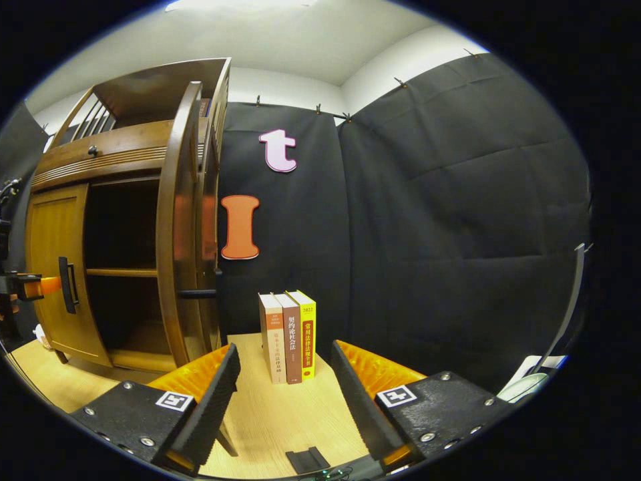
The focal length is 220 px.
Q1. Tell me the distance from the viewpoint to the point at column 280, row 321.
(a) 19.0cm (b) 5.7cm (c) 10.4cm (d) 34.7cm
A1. (d) 34.7cm

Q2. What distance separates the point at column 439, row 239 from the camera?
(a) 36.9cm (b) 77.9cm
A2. (b) 77.9cm

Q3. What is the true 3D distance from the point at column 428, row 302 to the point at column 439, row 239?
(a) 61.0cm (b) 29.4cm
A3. (b) 29.4cm

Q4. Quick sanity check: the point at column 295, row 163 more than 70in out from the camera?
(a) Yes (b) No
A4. (b) No

